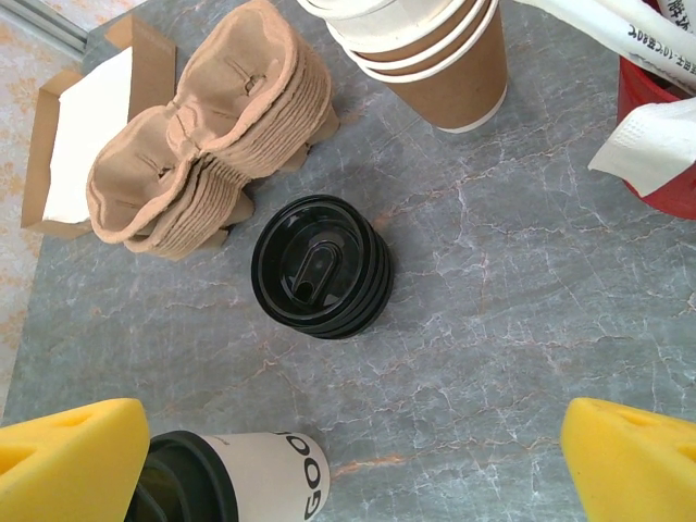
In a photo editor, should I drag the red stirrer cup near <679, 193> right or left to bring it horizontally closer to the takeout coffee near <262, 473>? left
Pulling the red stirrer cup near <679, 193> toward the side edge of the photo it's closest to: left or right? right
